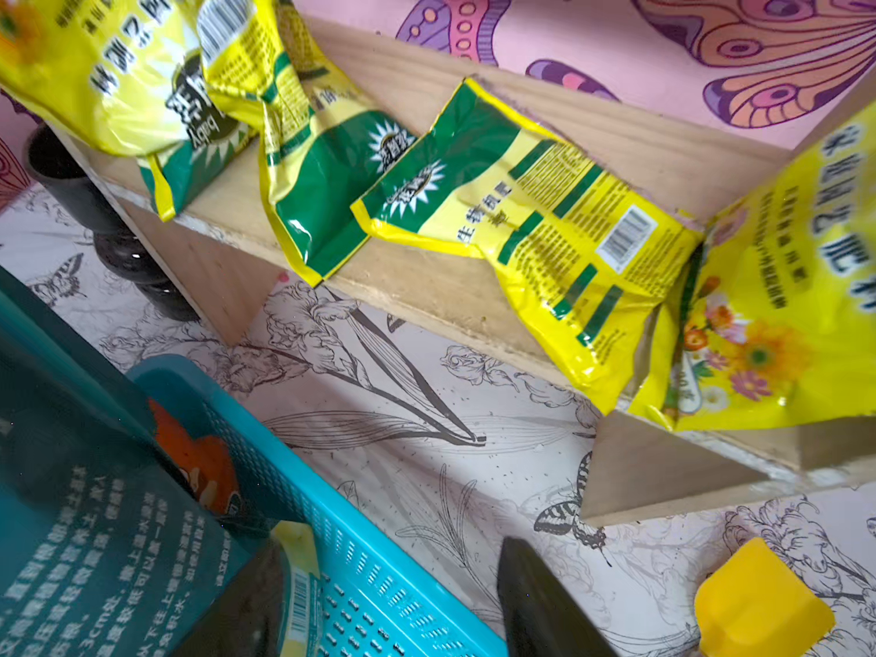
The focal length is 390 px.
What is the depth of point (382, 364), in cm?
41.3
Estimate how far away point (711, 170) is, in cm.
23.3
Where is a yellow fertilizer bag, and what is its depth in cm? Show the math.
Pixel: (492, 192)
Edge pixels: (415, 143), (647, 320)
Apparent span = √((647 − 415)² + (320 − 143)²) = 292 px
Actual span ≈ 14.2 cm
Distance = focal length × actual span / apparent span = 390 × 14.2 / 292 = 19.0 cm
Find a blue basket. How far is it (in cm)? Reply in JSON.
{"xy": [403, 643], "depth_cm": 30.5}
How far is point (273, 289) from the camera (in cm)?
45.1
